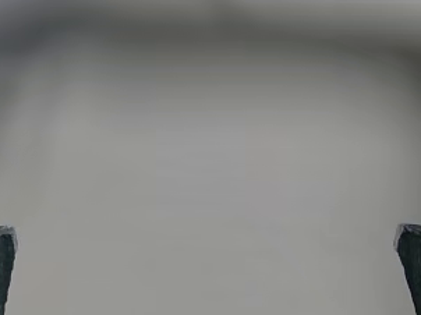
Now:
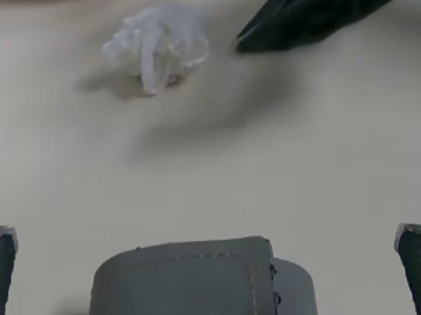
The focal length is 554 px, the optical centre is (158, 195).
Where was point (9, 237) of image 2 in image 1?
on the gripper
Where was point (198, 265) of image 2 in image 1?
out of view
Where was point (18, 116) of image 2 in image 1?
out of view
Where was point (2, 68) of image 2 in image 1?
out of view
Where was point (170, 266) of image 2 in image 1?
out of view
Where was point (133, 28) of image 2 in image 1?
out of view
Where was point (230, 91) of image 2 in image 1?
out of view
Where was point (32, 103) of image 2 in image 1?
out of view
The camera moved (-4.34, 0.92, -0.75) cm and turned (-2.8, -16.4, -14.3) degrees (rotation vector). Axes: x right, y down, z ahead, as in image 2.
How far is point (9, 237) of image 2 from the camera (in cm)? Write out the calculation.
Match in image 1: it moves with the camera, so can't triangulate
Depth by eye ≈ 9.8 cm
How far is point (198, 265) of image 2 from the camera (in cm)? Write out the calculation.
Match in image 1: out of view, so can't triangulate
Depth by eye ≈ 14.7 cm
